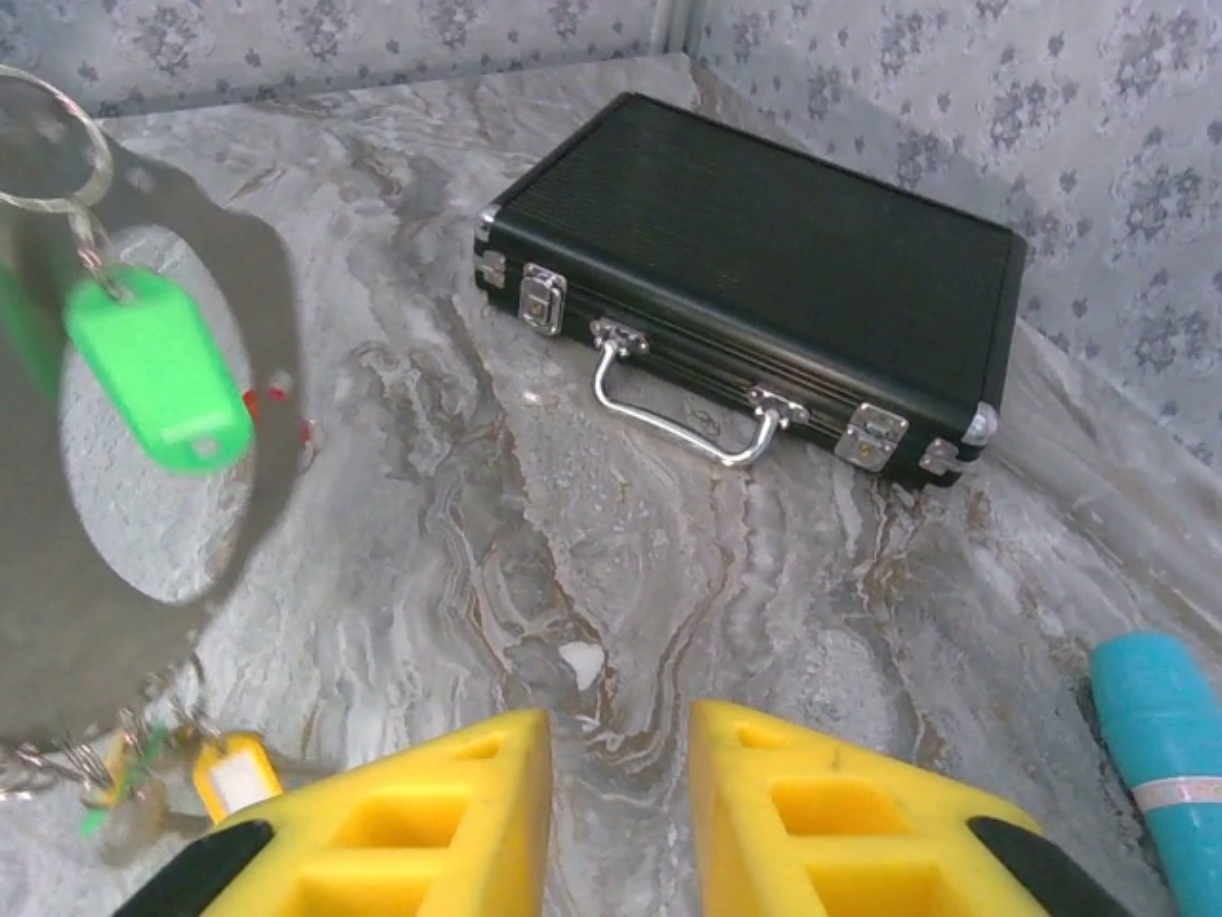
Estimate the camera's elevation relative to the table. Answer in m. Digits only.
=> 0.301
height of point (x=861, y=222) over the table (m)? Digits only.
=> 0.066
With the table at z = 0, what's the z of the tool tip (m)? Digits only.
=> 0.208
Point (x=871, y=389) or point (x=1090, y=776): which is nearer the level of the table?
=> point (x=1090, y=776)
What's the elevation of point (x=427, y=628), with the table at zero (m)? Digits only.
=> 0.000
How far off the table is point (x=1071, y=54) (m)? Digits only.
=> 0.143
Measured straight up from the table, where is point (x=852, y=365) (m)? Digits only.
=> 0.063
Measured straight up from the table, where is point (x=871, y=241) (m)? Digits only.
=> 0.065
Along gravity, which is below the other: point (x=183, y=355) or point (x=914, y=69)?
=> point (x=914, y=69)
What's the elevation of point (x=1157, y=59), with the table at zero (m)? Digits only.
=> 0.160
